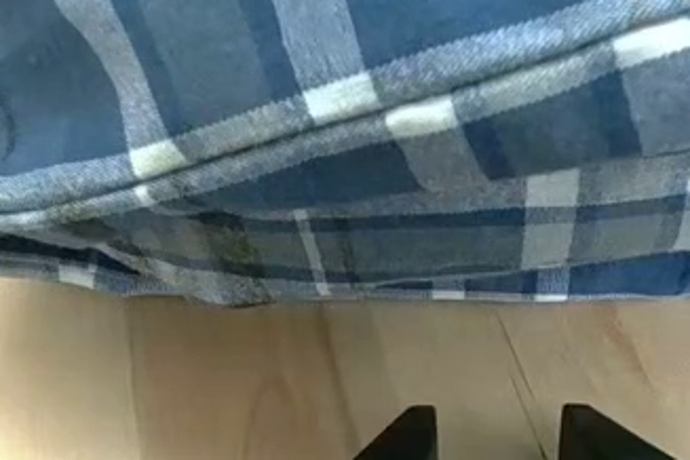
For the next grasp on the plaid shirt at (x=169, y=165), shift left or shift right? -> Left
